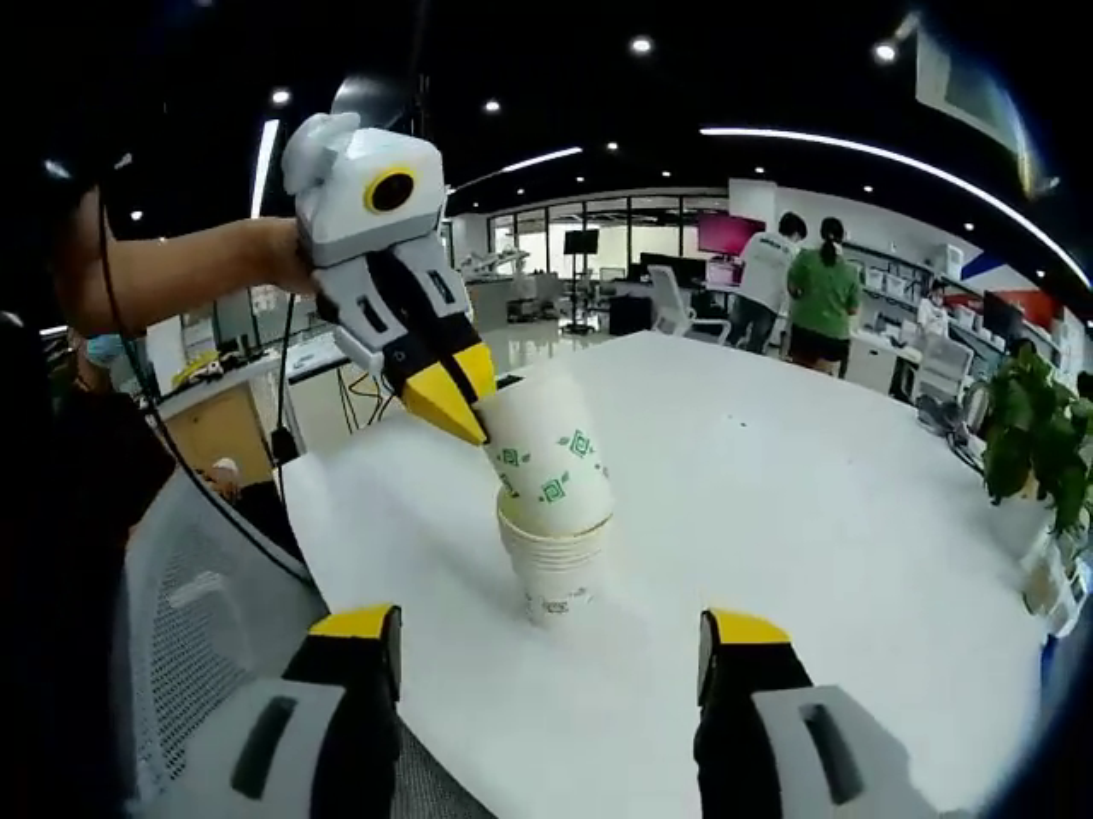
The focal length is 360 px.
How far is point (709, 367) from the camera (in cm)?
84.6
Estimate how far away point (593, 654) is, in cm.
22.7
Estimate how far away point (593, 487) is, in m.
0.20
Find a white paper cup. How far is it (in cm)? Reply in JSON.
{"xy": [543, 451], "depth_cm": 17.9}
